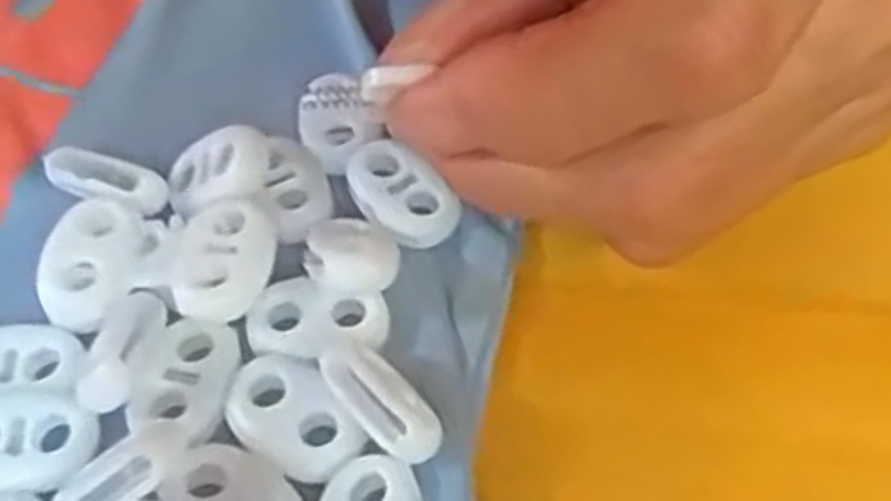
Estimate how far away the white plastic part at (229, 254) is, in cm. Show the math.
Edges: (223, 200), (223, 323)
Real size ~ 2.0 cm
Size in pixels = 323 - 200 = 123 px
Focal length ~ 1050 px
Distance = focal length * real size / size in pixels = 1050 * 2.0 / 123 = 17.1 cm
